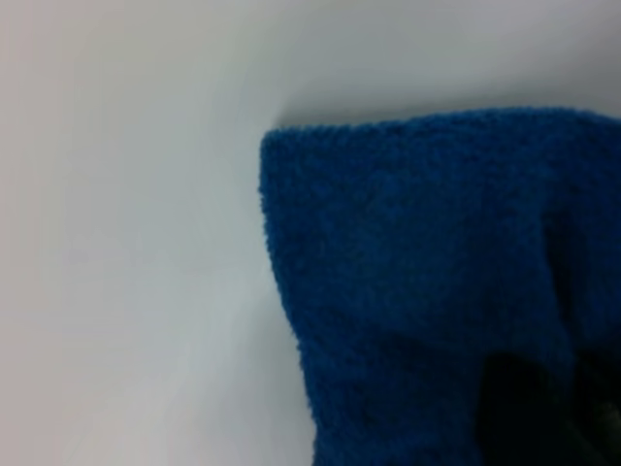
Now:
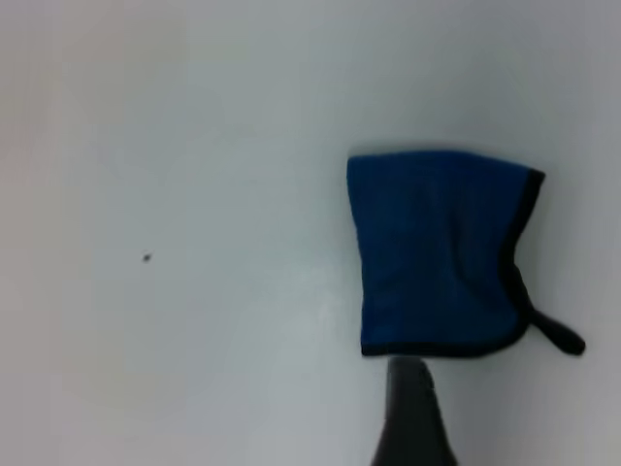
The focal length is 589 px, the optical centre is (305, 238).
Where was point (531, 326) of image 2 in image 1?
out of view
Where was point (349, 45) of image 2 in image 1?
out of view
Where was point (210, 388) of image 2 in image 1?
out of view
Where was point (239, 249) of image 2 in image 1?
out of view
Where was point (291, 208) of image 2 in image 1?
out of view
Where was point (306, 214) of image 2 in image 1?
out of view
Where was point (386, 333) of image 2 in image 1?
out of view
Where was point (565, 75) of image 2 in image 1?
out of view
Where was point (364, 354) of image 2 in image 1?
out of view
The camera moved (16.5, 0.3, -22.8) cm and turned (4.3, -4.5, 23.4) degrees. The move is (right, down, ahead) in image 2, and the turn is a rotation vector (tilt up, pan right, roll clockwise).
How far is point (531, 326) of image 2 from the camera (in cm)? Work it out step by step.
Match in image 1: out of view, so can't triangulate
Estimated depth ≈ 34.1 cm
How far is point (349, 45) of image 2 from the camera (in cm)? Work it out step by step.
Match in image 1: out of view, so can't triangulate
Estimated depth ≈ 31.9 cm
